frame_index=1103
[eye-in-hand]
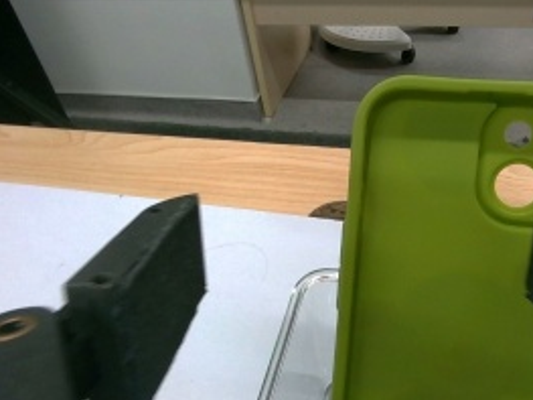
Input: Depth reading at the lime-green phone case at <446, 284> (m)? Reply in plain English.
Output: Measured from the camera, the lime-green phone case at <446, 284> is 0.126 metres away.
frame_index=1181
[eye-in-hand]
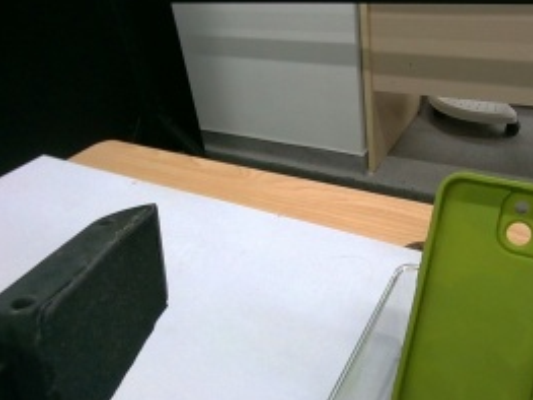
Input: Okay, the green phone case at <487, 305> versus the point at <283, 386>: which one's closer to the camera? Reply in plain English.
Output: Of the green phone case at <487, 305> and the point at <283, 386>, the lower depth value goes to the green phone case at <487, 305>.
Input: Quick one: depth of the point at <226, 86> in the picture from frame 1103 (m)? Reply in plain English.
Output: Measured from the camera, the point at <226, 86> in the picture from frame 1103 is 1.475 metres away.
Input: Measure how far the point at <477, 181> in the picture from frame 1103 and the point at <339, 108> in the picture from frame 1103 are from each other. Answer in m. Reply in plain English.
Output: A straight line from the point at <477, 181> in the picture from frame 1103 to the point at <339, 108> in the picture from frame 1103 would be 1.440 metres long.
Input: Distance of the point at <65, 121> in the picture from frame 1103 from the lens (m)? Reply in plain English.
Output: The camera is separated from the point at <65, 121> in the picture from frame 1103 by 1.518 metres.
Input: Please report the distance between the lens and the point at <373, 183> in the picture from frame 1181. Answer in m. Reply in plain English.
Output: The depth of the point at <373, 183> in the picture from frame 1181 is 1.579 metres.
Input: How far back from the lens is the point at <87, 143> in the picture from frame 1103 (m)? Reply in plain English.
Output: By my estimate, the point at <87, 143> in the picture from frame 1103 is 0.414 metres from the camera.
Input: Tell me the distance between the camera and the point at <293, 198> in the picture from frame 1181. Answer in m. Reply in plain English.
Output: Along the camera's viewing axis, the point at <293, 198> in the picture from frame 1181 is 0.515 metres out.
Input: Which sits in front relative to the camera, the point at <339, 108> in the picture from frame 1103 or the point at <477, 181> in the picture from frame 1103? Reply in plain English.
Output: Of the two, the point at <339, 108> in the picture from frame 1103 and the point at <477, 181> in the picture from frame 1103, the one nearest the camera is the point at <477, 181> in the picture from frame 1103.
